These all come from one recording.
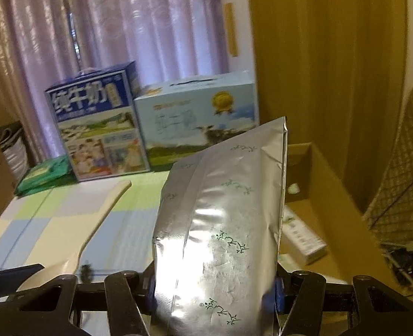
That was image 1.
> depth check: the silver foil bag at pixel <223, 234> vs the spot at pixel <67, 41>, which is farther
The spot at pixel <67, 41>.
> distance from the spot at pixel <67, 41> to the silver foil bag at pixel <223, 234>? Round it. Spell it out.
One hundred sixty-seven centimetres.
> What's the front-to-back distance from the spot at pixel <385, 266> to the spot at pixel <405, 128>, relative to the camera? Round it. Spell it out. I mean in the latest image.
Forty-four centimetres.
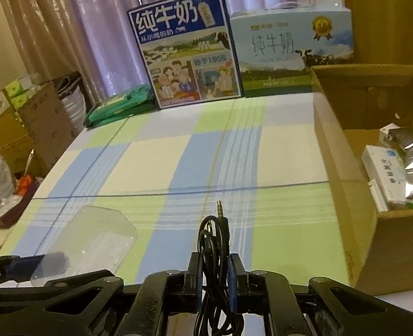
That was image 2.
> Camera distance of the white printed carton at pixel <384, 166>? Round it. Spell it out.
Thirty-four centimetres.
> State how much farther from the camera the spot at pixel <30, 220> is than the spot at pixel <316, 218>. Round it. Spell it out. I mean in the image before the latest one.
Thirteen centimetres.
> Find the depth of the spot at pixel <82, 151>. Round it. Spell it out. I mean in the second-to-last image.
Seventy centimetres.
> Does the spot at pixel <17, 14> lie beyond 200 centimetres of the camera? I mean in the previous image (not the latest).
Nope.
